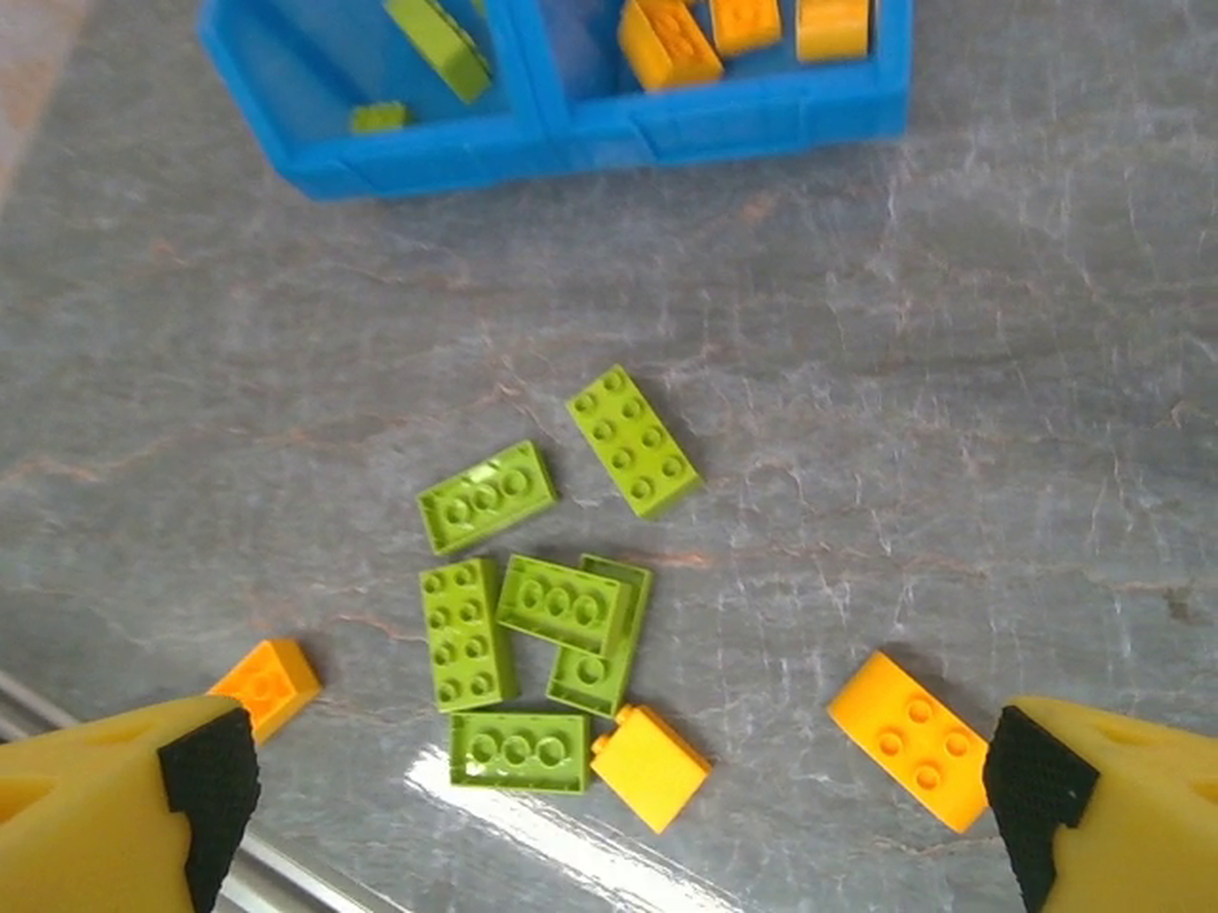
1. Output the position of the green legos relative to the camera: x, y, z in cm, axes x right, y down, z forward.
(-2.5, 6.7, 32.6)
